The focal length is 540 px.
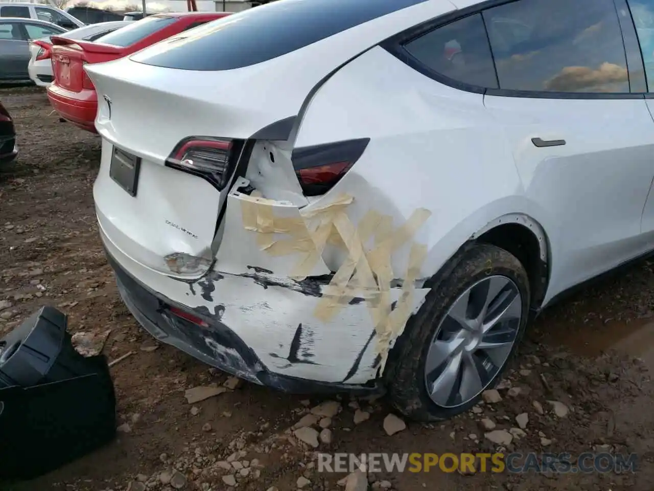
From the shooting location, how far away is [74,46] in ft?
17.7

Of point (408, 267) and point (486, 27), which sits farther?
point (486, 27)

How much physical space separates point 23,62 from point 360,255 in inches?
475

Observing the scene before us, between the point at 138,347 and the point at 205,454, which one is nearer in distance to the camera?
the point at 205,454

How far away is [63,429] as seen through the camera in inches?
76.3

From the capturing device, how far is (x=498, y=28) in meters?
2.14

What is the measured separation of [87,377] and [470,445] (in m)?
1.49

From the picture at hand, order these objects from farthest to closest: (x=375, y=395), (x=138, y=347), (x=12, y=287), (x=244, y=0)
(x=244, y=0) > (x=12, y=287) > (x=138, y=347) > (x=375, y=395)

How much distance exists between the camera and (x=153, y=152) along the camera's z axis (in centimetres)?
178

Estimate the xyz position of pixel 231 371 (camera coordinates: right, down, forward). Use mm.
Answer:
(-341, 451, 1916)

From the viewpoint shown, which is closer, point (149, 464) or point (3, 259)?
point (149, 464)

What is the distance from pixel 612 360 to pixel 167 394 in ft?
7.05

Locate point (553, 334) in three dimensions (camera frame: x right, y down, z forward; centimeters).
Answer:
(120, 47, 285)

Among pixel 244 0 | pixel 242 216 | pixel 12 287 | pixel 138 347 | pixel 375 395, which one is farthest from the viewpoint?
pixel 244 0

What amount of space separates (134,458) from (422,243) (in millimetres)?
1379

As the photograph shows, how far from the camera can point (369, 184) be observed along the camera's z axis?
1.61 meters

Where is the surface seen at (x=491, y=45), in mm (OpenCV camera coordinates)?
(646, -782, 2100)

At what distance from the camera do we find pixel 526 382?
98.3 inches

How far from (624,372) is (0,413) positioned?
2.63m

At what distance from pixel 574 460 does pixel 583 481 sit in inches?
3.9

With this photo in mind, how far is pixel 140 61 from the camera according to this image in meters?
2.16

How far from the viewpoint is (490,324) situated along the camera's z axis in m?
2.20

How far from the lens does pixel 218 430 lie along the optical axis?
2188mm
